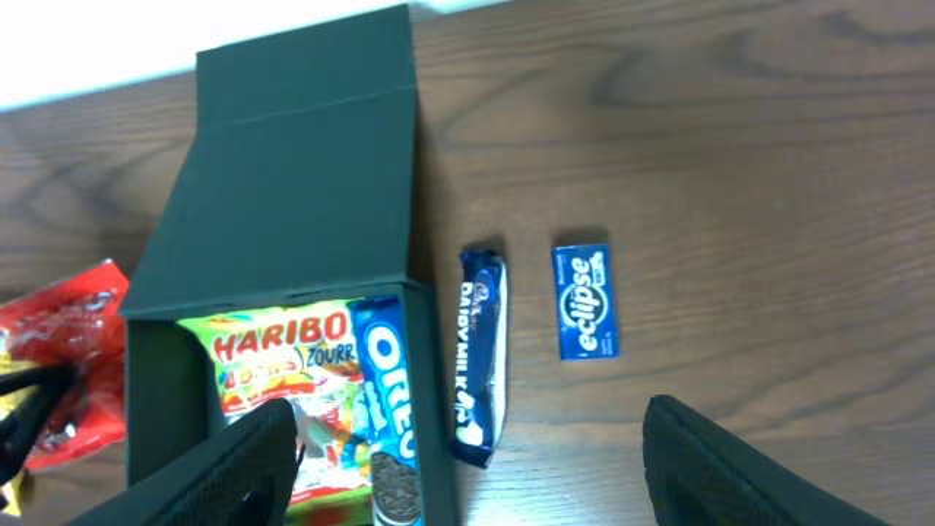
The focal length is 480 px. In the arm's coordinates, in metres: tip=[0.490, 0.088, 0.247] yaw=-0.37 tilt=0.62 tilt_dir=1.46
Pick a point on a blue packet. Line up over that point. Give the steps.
Blue packet: at (482, 306)
Where the gripper would land: (525, 368)
Gap right in the picture: about -0.027 m
Gap up in the picture: about 0.043 m
Picture right, in the arm's axes = (cos(yaw), sin(yaw)) = (cos(-0.37), sin(-0.37)) = (0.932, -0.362)
Picture up, in the arm's axes = (-sin(yaw), cos(yaw)) = (0.362, 0.932)
Move = gap right * picture right + gap up * picture up = -0.027 * (0.932, -0.362) + 0.043 * (0.362, 0.932) = (-0.010, 0.050) m
Goal = tip + move = (0.490, 0.088) + (-0.010, 0.050) = (0.480, 0.138) m
Length of the move = sqrt((-0.010)^2 + 0.050^2) = 0.051 m
Lined up before the move (within 0.02 m)? 0.051 >= 0.02, so no
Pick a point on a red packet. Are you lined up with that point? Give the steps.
Red packet: at (63, 322)
Where the gripper would land: (525, 368)
Gap right in the picture: about -0.358 m
Gap up in the picture: about 0.030 m
Picture right, in the arm's axes = (cos(yaw), sin(yaw)) = (cos(-0.37), sin(-0.37)) = (0.932, -0.362)
Picture up, in the arm's axes = (-sin(yaw), cos(yaw)) = (0.362, 0.932)
Move = gap right * picture right + gap up * picture up = -0.358 * (0.932, -0.362) + 0.030 * (0.362, 0.932) = (-0.323, 0.158) m
Goal = tip + move = (0.490, 0.088) + (-0.323, 0.158) = (0.167, 0.246) m
Length of the move = sqrt((-0.323)^2 + 0.158^2) = 0.360 m
Lined up (within 0.02 m)? 0.360 >= 0.02, so no
